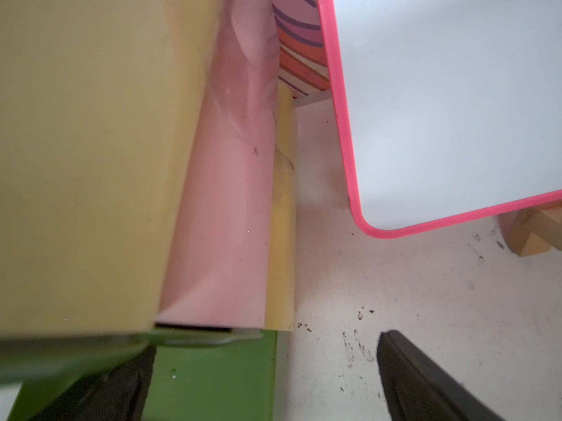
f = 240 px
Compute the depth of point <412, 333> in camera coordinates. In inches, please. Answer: Approximately 6.8 inches
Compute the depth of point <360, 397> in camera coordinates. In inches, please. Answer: Approximately 6.5 inches
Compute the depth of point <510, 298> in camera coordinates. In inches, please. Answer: Approximately 6.7 inches
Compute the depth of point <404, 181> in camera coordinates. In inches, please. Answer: Approximately 5.2 inches
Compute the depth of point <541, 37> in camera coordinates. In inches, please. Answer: Approximately 4.0 inches
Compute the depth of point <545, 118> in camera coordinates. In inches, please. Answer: Approximately 4.7 inches
